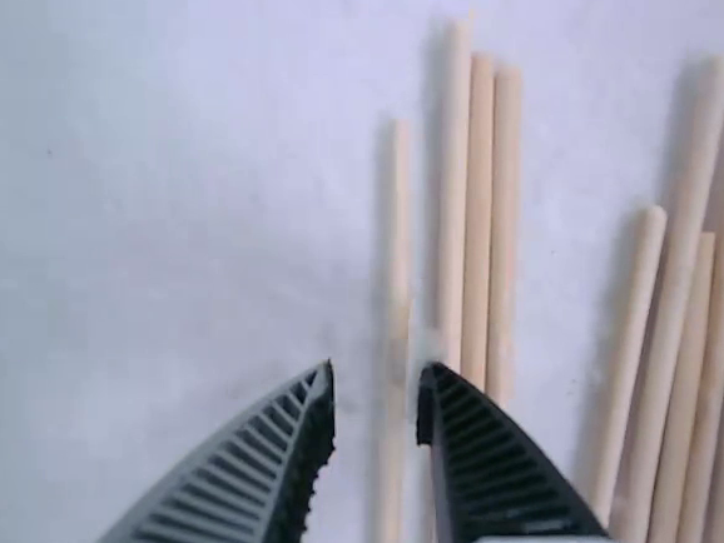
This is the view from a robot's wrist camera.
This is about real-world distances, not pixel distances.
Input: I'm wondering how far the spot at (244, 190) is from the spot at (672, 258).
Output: about 9.8 centimetres
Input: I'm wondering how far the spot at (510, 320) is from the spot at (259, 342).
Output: about 6.0 centimetres
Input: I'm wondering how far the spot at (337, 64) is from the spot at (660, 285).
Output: about 8.9 centimetres
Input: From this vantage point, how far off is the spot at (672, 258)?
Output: about 12.7 centimetres
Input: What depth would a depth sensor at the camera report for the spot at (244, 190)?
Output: about 13.0 centimetres
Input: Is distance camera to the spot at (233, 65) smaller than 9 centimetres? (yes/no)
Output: no
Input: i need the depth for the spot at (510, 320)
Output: about 13.2 centimetres
